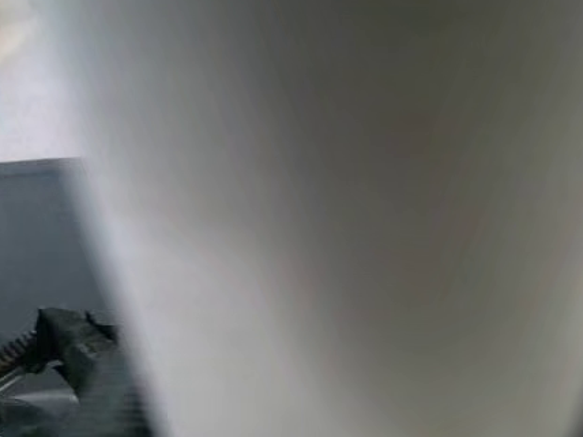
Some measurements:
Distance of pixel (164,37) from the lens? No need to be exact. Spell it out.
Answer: Two inches
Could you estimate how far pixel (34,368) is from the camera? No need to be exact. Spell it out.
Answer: Eight inches
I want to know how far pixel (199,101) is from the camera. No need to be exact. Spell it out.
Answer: Two inches
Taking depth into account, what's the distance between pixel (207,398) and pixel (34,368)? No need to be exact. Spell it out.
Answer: Seven inches
